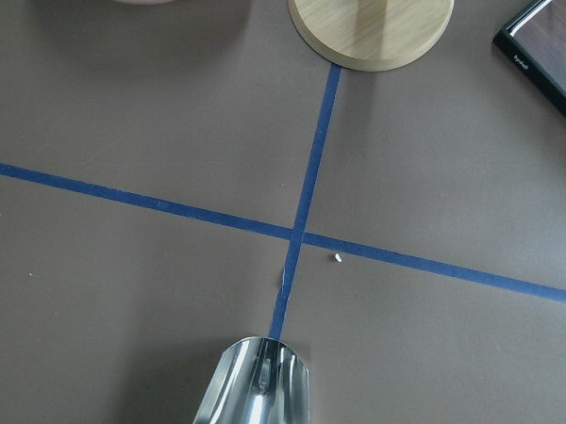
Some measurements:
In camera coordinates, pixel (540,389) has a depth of 36 cm.
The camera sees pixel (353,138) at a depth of 39 cm.
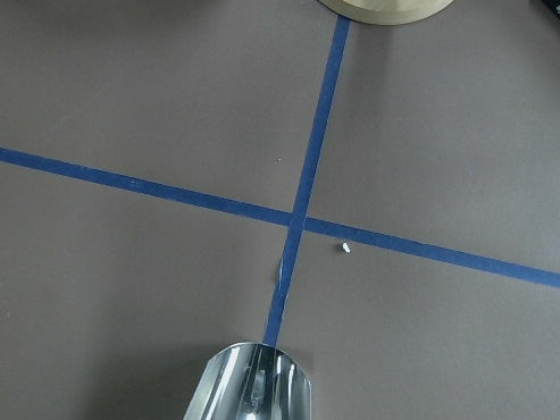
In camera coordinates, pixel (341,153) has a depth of 38 cm.
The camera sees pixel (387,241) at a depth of 38 cm.
